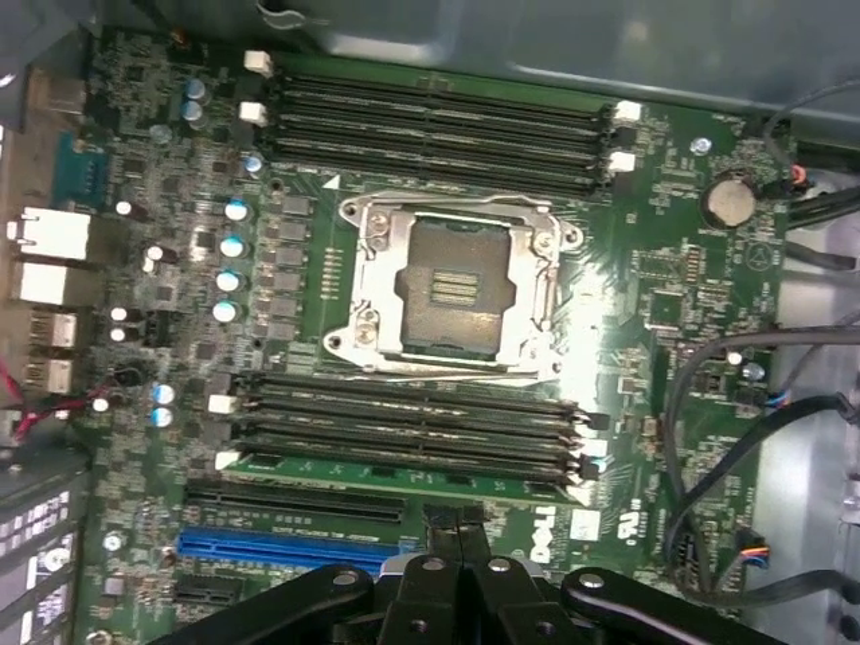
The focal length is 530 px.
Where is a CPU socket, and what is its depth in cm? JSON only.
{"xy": [454, 278], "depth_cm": 22.3}
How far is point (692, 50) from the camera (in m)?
0.189
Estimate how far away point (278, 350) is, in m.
0.223
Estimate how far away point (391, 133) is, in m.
0.221
